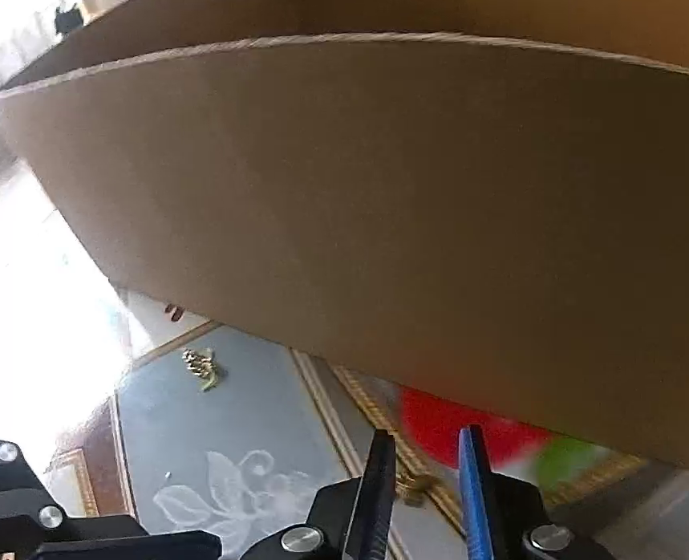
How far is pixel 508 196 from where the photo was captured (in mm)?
74

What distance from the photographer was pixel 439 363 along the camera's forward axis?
0.126 metres

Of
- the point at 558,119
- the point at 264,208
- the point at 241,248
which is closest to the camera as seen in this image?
the point at 558,119

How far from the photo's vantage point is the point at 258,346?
17.8 centimetres

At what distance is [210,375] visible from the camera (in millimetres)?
174

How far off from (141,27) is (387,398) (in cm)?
21.5

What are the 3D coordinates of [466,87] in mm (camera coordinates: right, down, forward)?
(16, -27, 62)

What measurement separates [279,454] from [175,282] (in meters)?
0.076

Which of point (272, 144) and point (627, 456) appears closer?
point (272, 144)

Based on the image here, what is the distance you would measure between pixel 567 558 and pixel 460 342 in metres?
0.058

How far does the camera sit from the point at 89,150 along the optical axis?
13.4 cm

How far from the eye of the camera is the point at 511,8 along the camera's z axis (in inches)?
9.26

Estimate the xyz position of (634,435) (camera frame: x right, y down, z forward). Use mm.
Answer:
(73, 39, 106)

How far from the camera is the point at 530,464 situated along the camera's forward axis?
0.123 metres

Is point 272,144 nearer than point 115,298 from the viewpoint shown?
Yes

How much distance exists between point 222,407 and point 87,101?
107mm

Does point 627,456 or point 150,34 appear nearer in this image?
point 627,456

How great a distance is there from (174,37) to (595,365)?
0.252 meters

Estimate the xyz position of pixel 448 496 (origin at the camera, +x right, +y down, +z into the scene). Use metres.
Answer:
(0.027, 0.059, 0.124)

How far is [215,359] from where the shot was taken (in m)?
0.180

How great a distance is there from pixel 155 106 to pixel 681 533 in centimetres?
16.8

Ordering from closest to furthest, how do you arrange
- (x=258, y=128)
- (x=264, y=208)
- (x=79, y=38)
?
(x=258, y=128) < (x=264, y=208) < (x=79, y=38)

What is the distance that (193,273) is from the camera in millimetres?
163
